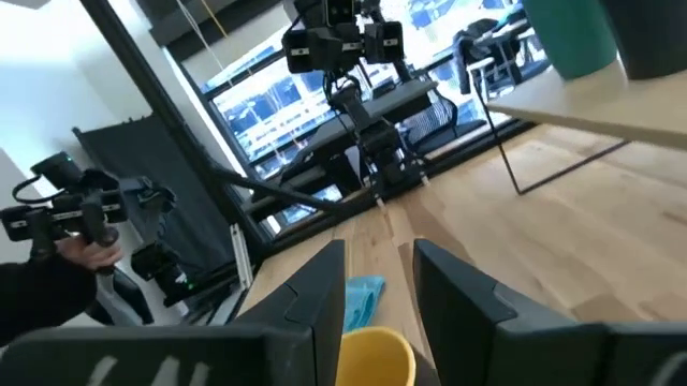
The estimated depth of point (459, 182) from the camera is 67 cm.
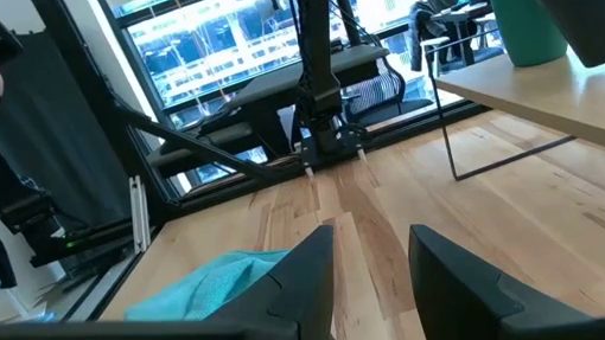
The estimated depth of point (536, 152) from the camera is 52 cm.
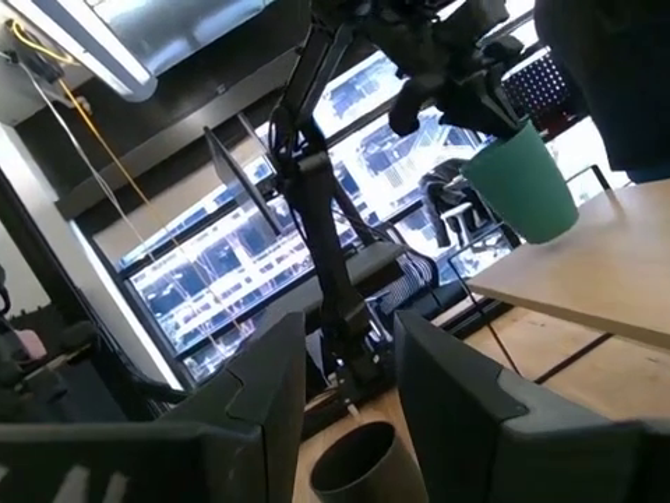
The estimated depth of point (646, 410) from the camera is 41 cm.
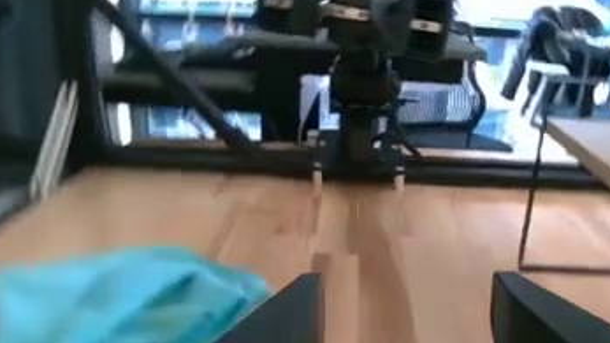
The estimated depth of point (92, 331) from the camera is 38 cm.
